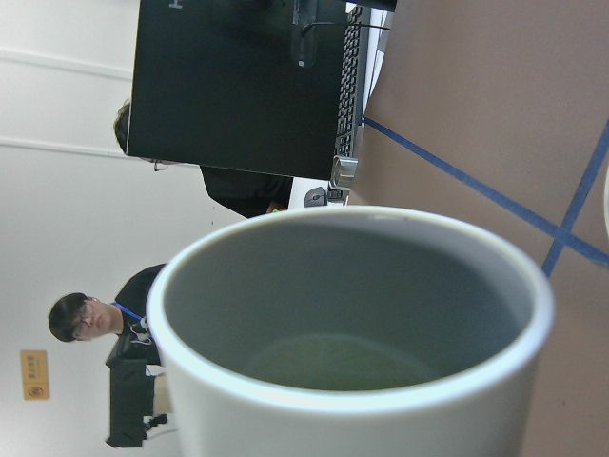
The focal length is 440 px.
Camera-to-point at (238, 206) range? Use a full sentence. The distance between the camera and the point at (238, 206) comes out to 1.634 meters.
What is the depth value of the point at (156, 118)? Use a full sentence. Along the camera's viewing axis, the point at (156, 118) is 0.636 meters out.
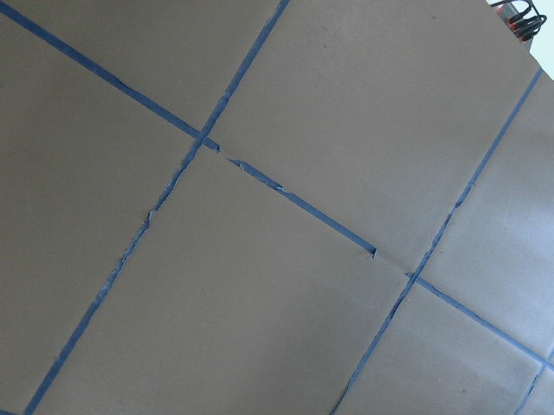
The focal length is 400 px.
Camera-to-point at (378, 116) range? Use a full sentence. The distance between the camera and the point at (378, 116) comes out to 0.563 meters.
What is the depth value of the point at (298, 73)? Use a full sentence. Along the camera's viewing axis, the point at (298, 73) is 0.512 meters out.
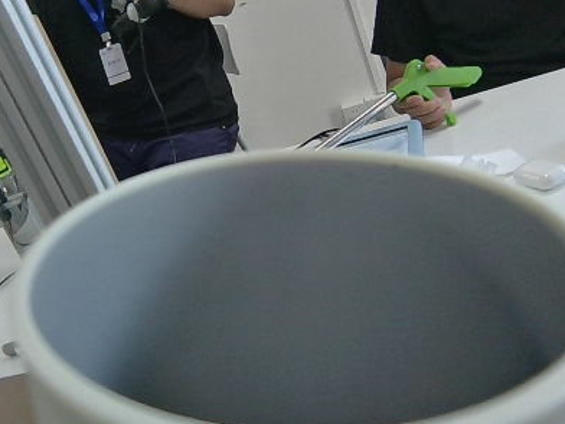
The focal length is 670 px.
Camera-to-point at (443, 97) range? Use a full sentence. The distance between the camera and the point at (443, 97) comes out to 1.119 meters.
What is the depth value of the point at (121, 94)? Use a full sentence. Along the camera's viewing axis, the point at (121, 94) is 1.507 meters out.
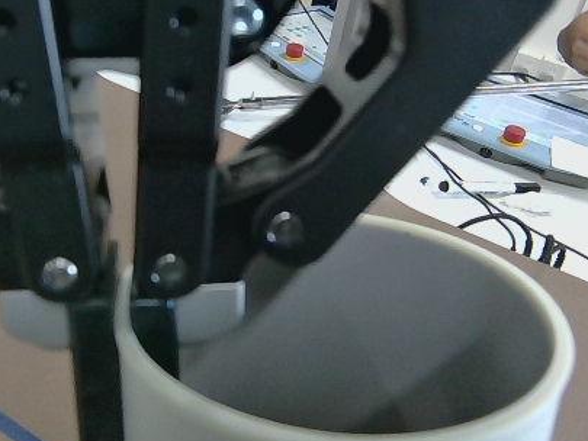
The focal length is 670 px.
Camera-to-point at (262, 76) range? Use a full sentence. The distance between the camera and the point at (262, 76) comes out to 1.091 meters.
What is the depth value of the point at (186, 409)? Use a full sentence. Along the camera's viewing axis, the point at (186, 409) is 0.104 meters out.
